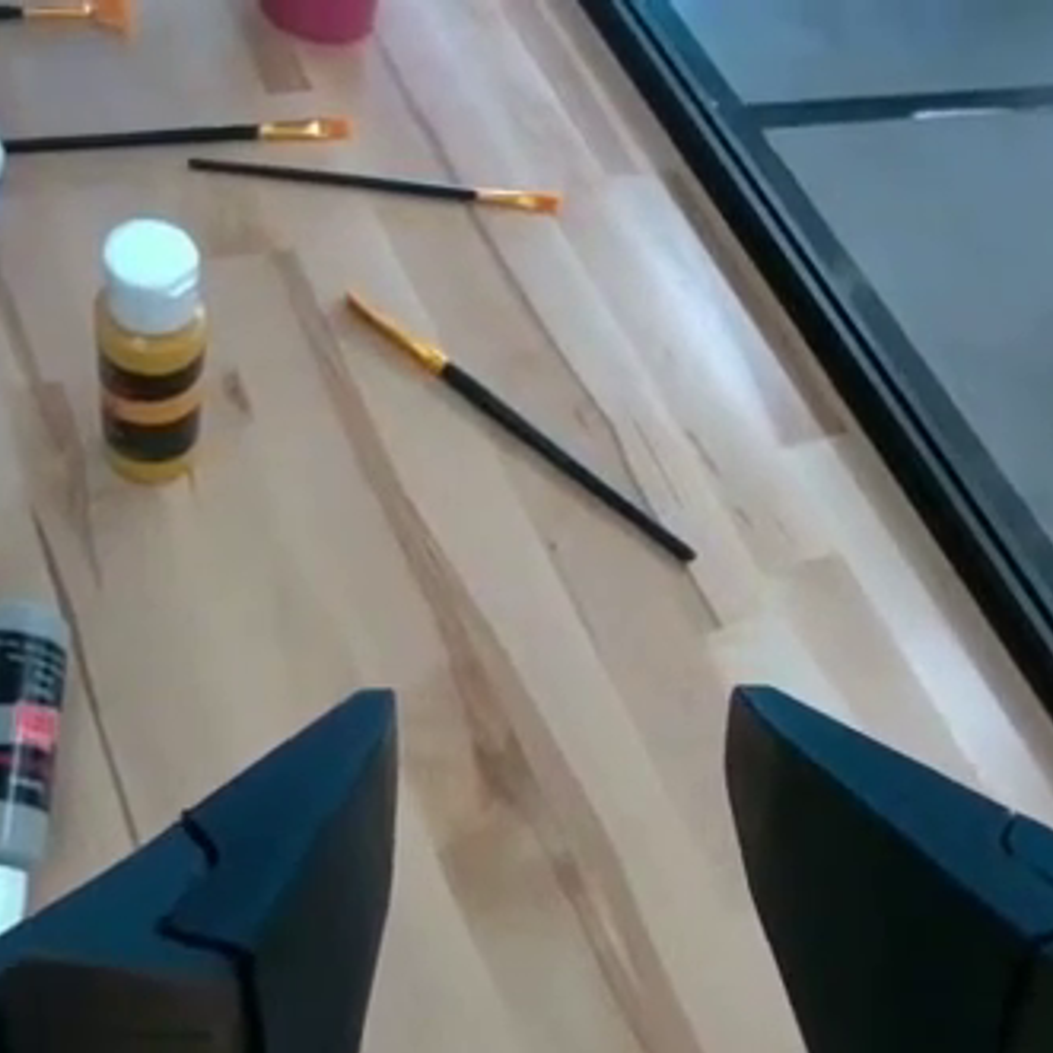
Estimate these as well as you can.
- How wide is the yellow bottle seen at (151, 303), for grasping purposes?
- 3.1 cm
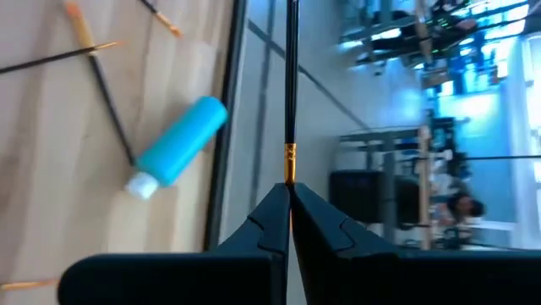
- How wide is the blue bottle seen at (164, 160), for grasping purposes?
- 4.8 cm
